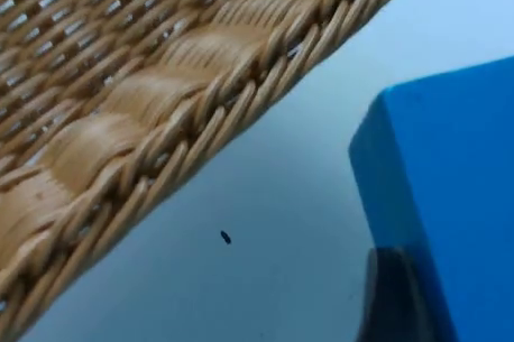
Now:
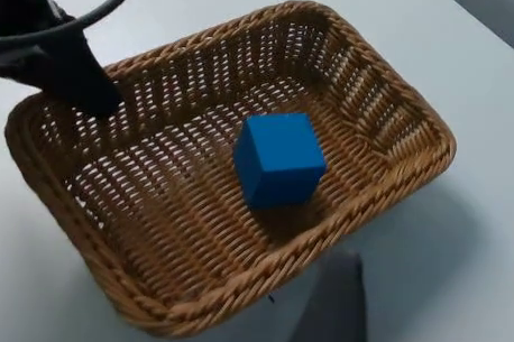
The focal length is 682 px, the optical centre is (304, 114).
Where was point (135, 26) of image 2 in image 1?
out of view
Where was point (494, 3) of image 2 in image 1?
out of view
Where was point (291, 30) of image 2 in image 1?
out of view
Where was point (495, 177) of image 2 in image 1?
out of view
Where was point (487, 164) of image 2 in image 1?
out of view
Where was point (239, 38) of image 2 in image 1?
out of view
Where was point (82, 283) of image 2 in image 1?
out of view
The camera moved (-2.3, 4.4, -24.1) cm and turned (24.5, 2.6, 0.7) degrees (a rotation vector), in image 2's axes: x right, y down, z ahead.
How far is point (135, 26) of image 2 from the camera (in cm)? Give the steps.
In image 1: out of view, so can't triangulate
Depth by eye ≈ 67.1 cm
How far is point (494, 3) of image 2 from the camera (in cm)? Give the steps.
In image 1: out of view, so can't triangulate
Depth by eye ≈ 77.7 cm
